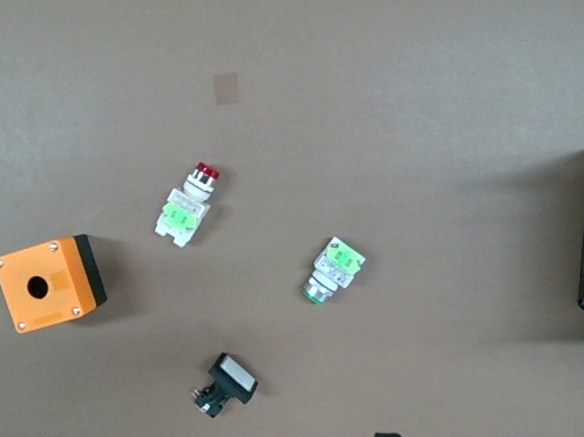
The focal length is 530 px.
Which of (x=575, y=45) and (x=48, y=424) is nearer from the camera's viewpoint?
(x=575, y=45)

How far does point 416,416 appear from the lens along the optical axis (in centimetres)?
54.7

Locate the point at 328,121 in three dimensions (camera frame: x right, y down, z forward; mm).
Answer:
(35, -95, 524)

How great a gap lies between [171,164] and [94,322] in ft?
0.625

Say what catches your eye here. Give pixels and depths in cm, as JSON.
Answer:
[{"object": "red button", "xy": [186, 206], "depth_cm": 50.6}, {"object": "box", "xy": [49, 284], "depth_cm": 47.6}]

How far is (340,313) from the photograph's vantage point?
540 mm

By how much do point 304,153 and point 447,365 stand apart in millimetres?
262

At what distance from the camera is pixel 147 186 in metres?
0.533

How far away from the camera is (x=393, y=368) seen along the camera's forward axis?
543 mm

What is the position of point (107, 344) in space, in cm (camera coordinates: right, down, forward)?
(-19.9, 13.6, 54.8)

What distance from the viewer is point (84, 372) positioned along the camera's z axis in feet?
1.808

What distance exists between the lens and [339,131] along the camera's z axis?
0.525 m

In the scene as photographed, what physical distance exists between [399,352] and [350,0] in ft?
1.150

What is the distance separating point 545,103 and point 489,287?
0.602 ft

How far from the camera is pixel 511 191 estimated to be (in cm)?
52.7

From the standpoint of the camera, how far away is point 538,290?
53.4cm
